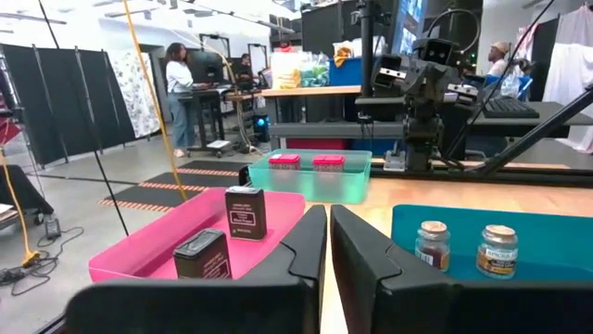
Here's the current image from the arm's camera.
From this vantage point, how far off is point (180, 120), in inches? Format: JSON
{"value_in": 170.7}
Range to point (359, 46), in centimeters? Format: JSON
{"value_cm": 232.8}
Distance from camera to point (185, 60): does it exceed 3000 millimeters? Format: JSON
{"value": true}
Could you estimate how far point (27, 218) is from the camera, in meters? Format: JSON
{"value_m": 2.571}
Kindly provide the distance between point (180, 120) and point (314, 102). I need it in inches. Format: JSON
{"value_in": 96.1}
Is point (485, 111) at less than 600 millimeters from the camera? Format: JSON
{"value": false}
